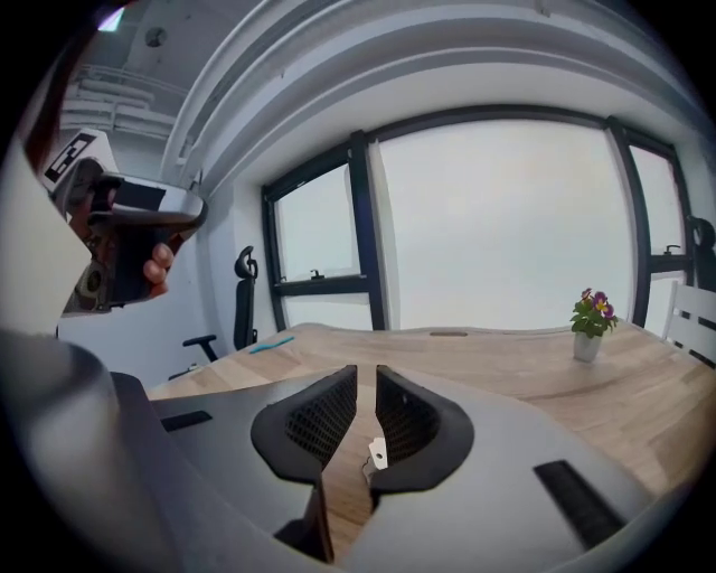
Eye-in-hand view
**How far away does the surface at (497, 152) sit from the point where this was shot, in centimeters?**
Approximately 58.0cm

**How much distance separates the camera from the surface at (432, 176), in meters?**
Approximately 0.758m

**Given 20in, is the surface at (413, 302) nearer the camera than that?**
No

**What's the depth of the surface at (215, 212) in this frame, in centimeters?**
Approximately 119.8cm

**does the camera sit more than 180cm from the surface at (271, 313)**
No

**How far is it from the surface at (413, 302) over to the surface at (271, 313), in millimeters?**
Approximately 1111mm

